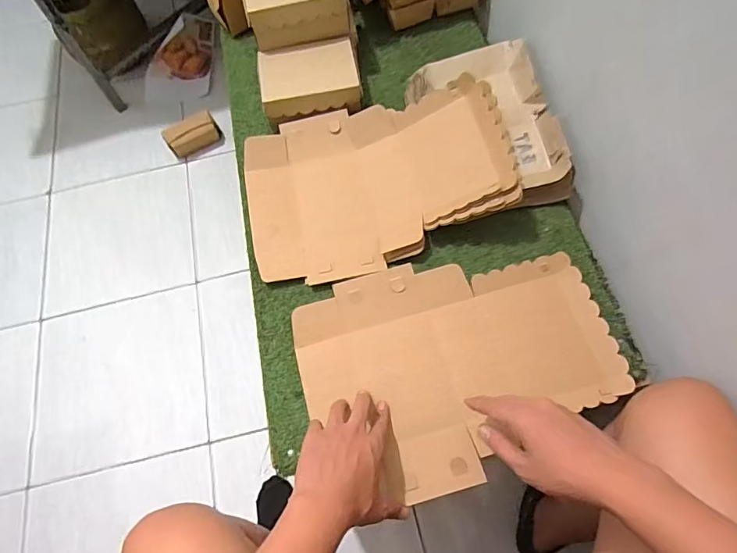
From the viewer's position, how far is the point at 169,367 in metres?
1.165

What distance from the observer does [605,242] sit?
723 mm

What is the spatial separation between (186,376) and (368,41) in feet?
2.813

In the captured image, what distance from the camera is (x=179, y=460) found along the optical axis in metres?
1.081

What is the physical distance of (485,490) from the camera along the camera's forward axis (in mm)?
952

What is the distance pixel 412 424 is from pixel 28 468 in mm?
960

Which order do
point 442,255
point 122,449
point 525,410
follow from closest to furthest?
1. point 525,410
2. point 442,255
3. point 122,449

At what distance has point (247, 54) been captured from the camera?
97.1 centimetres

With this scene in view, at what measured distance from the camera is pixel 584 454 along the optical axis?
42.9 cm

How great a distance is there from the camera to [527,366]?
66.2 centimetres

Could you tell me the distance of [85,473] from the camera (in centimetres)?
105.6

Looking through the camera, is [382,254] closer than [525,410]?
No

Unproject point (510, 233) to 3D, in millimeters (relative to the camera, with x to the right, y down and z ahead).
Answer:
(222, -67, 757)

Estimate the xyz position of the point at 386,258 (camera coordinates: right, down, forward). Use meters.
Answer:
(0.028, -0.028, 0.743)

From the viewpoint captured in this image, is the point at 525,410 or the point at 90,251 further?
the point at 90,251

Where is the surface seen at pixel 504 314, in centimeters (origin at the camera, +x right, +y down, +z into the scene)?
(19.6, 5.4, 69.3)

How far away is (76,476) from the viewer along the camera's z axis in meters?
1.053

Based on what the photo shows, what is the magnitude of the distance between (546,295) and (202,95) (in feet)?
4.481

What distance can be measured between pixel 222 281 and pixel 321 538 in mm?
932

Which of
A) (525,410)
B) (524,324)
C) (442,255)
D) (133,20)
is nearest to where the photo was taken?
(525,410)

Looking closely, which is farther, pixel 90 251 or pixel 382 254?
pixel 90 251

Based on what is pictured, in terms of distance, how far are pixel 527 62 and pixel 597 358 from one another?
496 millimetres

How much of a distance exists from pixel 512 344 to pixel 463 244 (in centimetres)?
17.6
